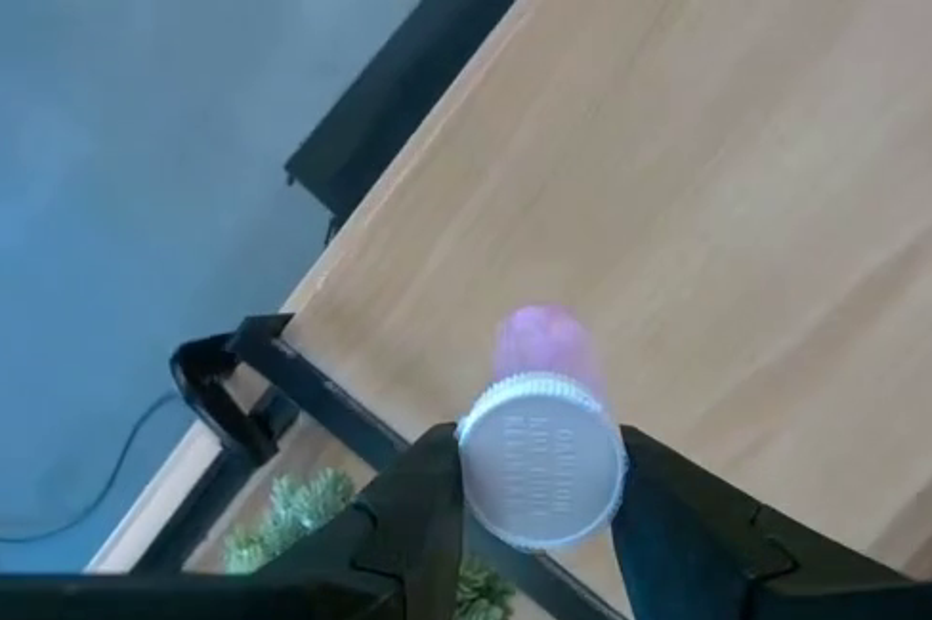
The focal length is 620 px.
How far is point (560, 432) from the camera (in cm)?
9.0
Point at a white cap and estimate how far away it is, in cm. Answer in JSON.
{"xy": [543, 449], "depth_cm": 9.1}
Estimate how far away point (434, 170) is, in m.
0.197
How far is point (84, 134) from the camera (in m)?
1.062
